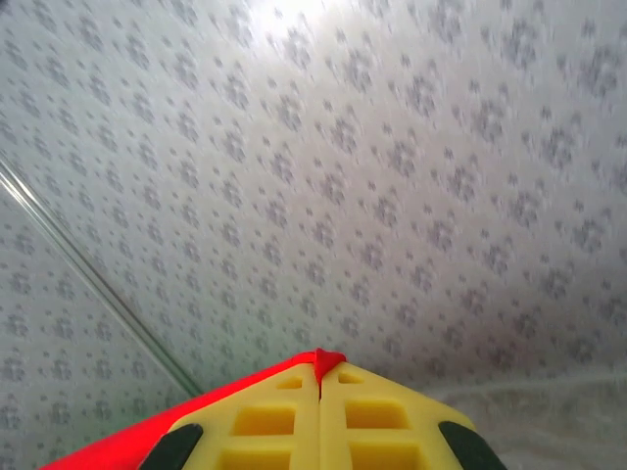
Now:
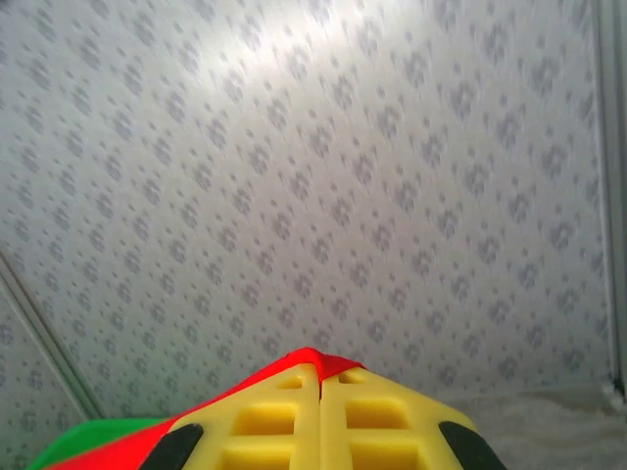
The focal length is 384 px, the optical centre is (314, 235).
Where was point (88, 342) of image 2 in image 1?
[176, 331]
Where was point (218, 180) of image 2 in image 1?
[252, 148]
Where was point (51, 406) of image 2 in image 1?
[157, 392]
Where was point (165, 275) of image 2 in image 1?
[225, 261]
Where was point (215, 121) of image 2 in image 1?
[231, 78]
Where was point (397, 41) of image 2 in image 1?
out of view
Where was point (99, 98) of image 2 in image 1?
[113, 83]
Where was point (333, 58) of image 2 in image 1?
out of view
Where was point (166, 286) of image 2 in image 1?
[229, 272]
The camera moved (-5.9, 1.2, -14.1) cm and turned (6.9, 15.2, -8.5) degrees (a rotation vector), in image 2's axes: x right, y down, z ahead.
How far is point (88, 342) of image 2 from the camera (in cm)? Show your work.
Match in image 1: (176, 331)
Lens distortion: small
Corrected for the turn = (176, 331) rotated by (-6.9, -15.2, 8.5) degrees = (17, 367)
Disparity in x = 17 - 88 = -71 px
Pixels from centre = 17 - 314 = -297 px
Depth = (focal length * move right - pixels from centre * move ahead) / disparity = (384 * (-5.9) - (-297) * (-14.1)) / (-71) = (-2265.6 - 4187.7) / (-71) = -6453.3 / (-71) = 90.9 cm
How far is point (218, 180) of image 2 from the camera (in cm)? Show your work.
Match in image 1: (252, 148)
Lens distortion: small
Corrected for the turn = (252, 148) rotated by (-6.9, -15.2, 8.5) degrees = (154, 174)
Disparity in x = 154 - 218 = -64 px
Pixels from centre = 154 - 314 = -160 px
Depth = (focal length * move right - pixels from centre * move ahead) / disparity = (384 * (-5.9) - (-160) * (-14.1)) / (-64) = (-2265.6 - 2256) / (-64) = -4521.6 / (-64) = 70.7 cm
